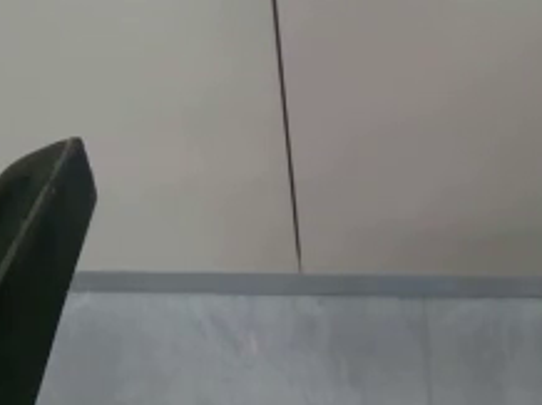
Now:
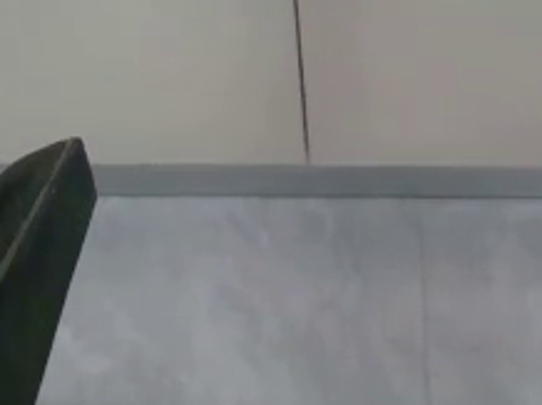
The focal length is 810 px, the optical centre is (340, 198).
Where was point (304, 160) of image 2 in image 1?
[295, 268]
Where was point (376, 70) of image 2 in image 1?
[379, 183]
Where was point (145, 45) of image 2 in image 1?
[113, 156]
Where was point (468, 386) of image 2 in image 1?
out of view
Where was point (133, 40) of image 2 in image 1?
[98, 152]
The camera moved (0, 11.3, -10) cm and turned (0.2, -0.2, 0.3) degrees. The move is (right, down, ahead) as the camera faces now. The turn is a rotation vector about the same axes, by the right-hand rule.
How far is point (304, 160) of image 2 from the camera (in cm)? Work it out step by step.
In image 1: (295, 268)
Lens distortion: small
With the camera's turn undone = (295, 268) rotated by (-0.2, 0.2, -0.3) degrees = (298, 271)
Disparity in y = 271 - 160 = 111 px
Pixels from centre = 271 - 198 = 73 px
Depth = (focal length * move down - pixels from centre * move ahead) / disparity = (810 * 11.3 - 73 * (-10)) / 111 = (9153 - (-730)) / 111 = 9883 / 111 = 89.0 cm
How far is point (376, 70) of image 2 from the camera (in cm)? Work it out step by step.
In image 1: (379, 183)
Lens distortion: small
With the camera's turn undone = (379, 183) rotated by (-0.2, 0.2, -0.3) degrees = (382, 186)
Disparity in y = 186 - 70 = 116 px
Pixels from centre = 186 - 198 = -12 px
Depth = (focal length * move down - pixels from centre * move ahead) / disparity = (810 * 11.3 - (-12) * (-10)) / 116 = (9153 - 120) / 116 = 9033 / 116 = 77.9 cm
